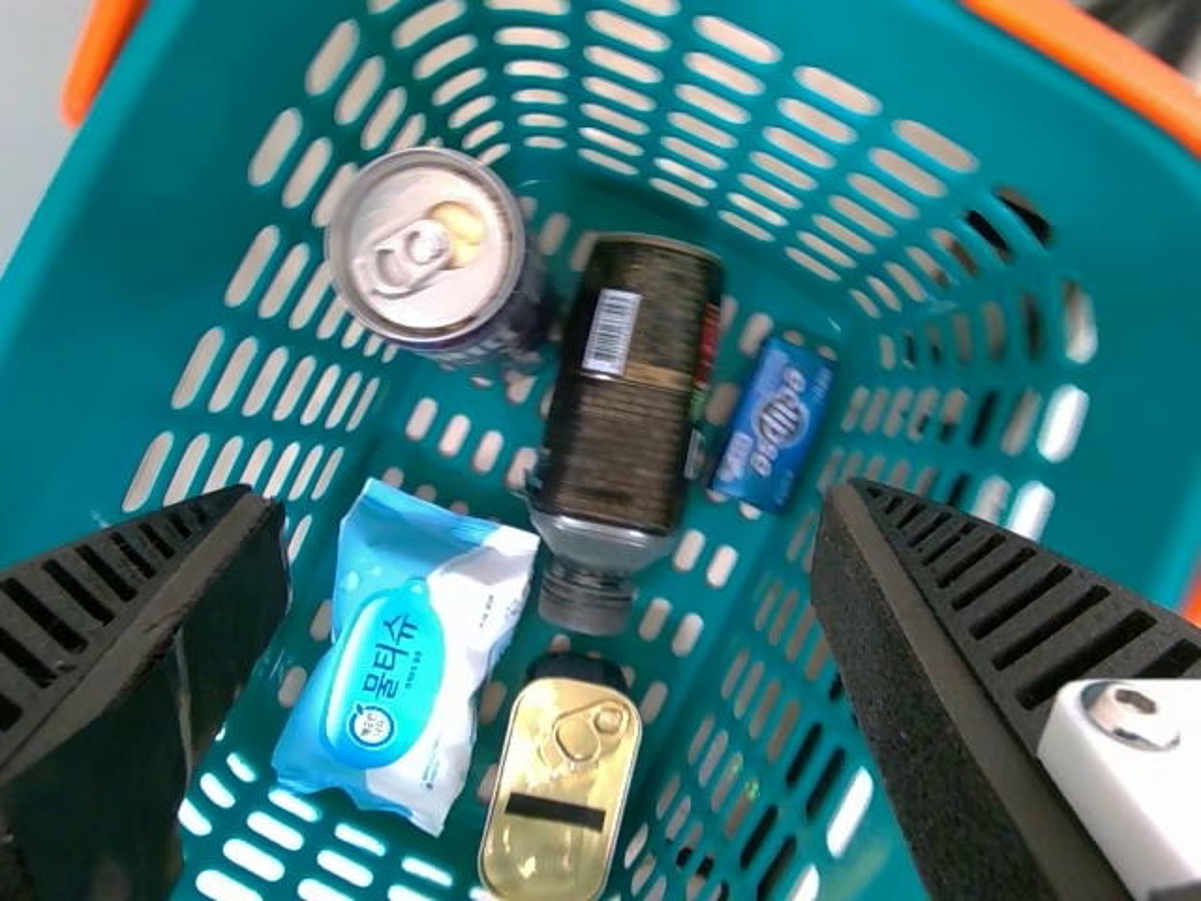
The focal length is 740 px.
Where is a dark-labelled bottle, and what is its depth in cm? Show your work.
Pixel: (620, 404)
Endpoints: (576, 633), (663, 237)
Apparent span = √((663 − 576)² + (633 − 237)²) = 405 px
Real span ≈ 16.5 cm
Distance from the camera = focal length × real span ÷ apparent span = 740 × 16.5 ÷ 405 = 30.1 cm
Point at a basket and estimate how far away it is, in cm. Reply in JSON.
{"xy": [190, 179], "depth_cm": 17.5}
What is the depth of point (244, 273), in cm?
21.1
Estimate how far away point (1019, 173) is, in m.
0.209
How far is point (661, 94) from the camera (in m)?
0.262
